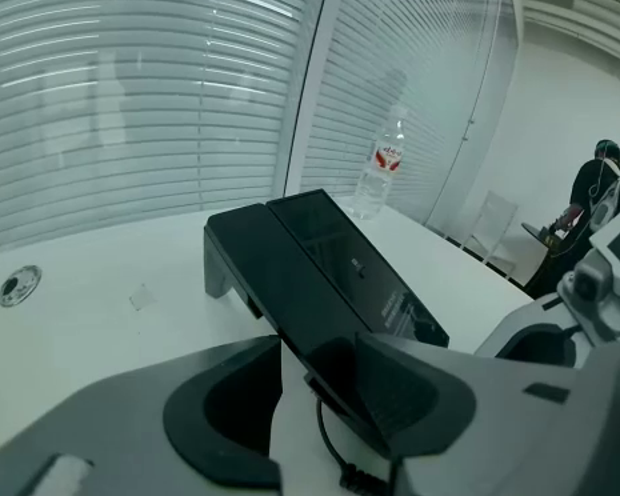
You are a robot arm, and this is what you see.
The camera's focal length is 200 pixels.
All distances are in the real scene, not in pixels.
[request] What is the distance between the spot at pixel <283, 322> and the spot at pixel <144, 312>, measured point to point?
[reply] About 5.5 inches.
[request] How far does the spot at pixel <472, 235> lie from the point of view of this shot?
[reply] Looks like 56.8 inches.
[request] does the camera sit more than 6.1 inches from the spot at pixel <198, 210>
[reply] yes
